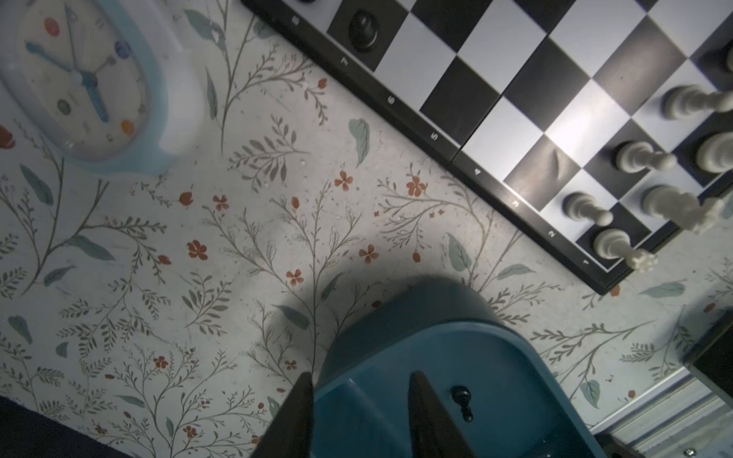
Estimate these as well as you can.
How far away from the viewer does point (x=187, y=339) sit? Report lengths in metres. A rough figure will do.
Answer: 0.24m
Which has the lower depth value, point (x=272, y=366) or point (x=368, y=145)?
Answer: Point (x=368, y=145)
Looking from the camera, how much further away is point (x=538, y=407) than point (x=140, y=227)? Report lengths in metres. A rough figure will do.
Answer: 0.04m
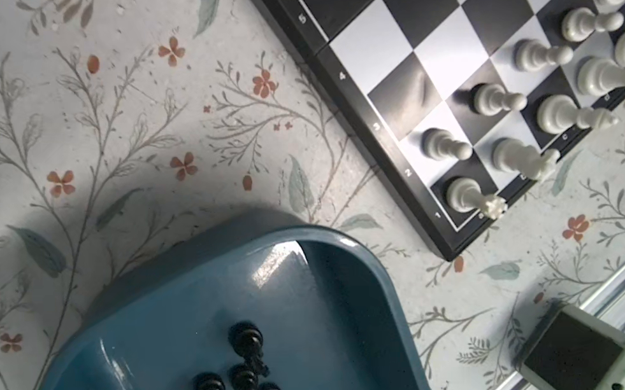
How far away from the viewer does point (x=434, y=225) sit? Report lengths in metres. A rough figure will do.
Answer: 0.26m
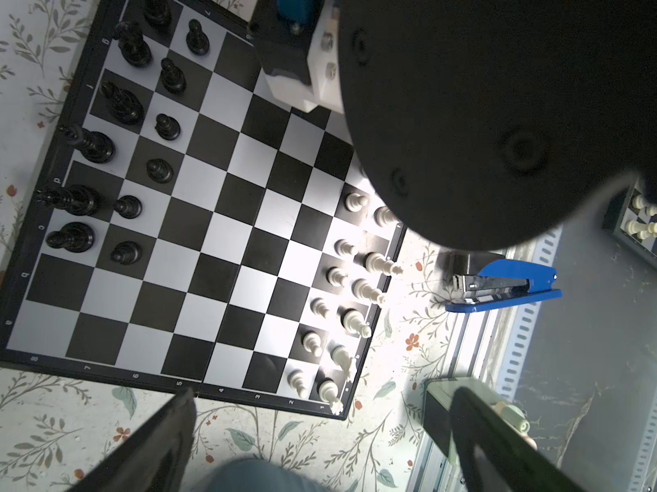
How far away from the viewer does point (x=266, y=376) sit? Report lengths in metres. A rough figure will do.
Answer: 0.24m
